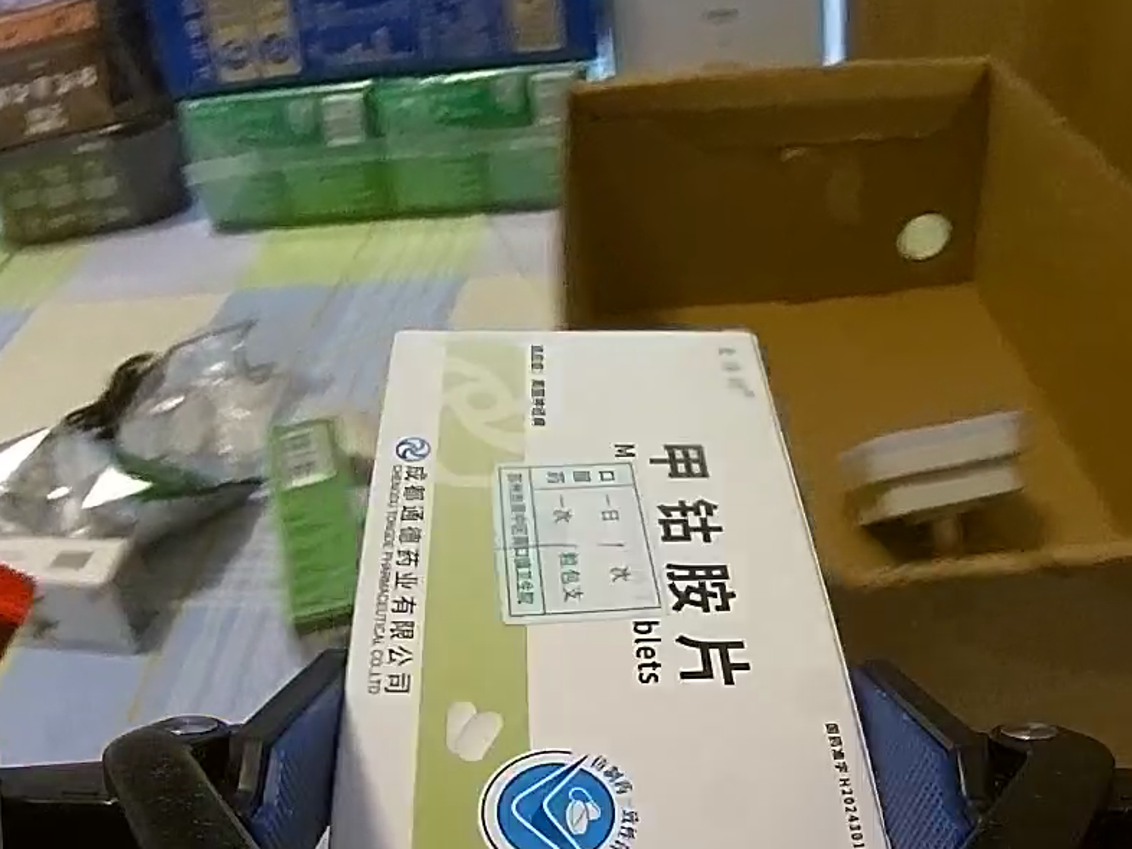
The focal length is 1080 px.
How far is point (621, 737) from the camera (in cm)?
12.3
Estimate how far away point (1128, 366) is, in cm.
38.1
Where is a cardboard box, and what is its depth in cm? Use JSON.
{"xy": [596, 753], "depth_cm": 12.2}
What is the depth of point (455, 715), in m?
0.12
